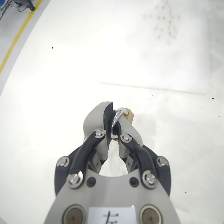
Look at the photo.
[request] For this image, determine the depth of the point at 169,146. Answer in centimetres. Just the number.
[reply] 16.3
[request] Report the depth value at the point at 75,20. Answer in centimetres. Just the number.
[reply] 23.0
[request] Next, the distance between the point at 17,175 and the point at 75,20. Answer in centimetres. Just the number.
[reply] 36.9
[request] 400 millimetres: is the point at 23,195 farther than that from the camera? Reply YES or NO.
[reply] NO
